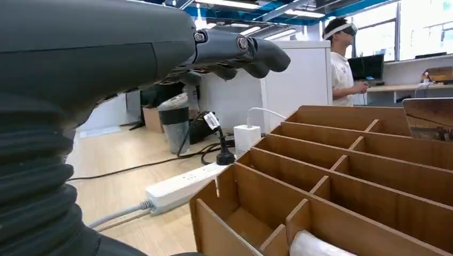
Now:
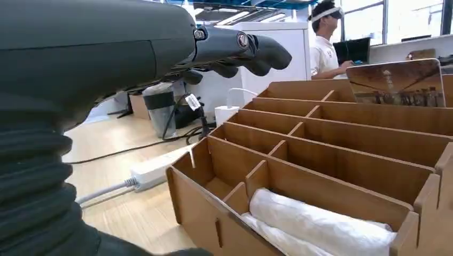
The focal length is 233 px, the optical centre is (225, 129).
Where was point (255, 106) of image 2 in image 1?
[284, 132]
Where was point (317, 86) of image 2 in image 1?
[356, 113]
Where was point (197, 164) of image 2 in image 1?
[222, 192]
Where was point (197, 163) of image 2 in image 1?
[222, 191]
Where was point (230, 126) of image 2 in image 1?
[259, 153]
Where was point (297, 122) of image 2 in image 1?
[340, 155]
